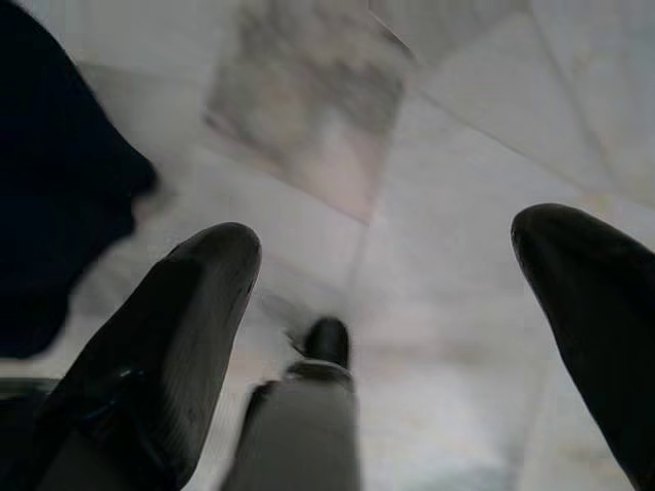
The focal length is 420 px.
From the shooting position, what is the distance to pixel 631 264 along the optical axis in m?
0.068

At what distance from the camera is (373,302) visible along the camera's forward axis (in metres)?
0.635

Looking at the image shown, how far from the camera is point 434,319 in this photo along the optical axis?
630 millimetres

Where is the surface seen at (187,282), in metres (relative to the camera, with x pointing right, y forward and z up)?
(-0.023, 0.068, -0.007)

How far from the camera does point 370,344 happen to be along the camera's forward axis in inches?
24.86

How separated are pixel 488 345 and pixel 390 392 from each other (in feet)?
0.543

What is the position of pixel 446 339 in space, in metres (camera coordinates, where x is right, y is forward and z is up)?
(0.179, 0.628, -0.152)

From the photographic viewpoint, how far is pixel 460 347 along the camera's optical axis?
2.054 ft

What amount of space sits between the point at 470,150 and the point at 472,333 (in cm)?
28.3

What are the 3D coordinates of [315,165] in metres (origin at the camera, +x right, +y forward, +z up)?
(-0.021, 0.649, 0.117)

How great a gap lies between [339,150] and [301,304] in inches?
9.71

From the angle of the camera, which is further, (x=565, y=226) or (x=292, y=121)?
(x=292, y=121)

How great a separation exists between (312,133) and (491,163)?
11.16 inches

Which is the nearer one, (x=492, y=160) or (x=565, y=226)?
(x=565, y=226)

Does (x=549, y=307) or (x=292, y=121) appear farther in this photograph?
(x=292, y=121)

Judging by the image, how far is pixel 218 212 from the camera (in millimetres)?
652

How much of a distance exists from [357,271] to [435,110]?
11.03 inches

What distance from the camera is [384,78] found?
65.2 cm

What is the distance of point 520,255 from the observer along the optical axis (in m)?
0.103

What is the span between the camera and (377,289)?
636 mm

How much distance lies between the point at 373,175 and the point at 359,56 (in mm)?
192
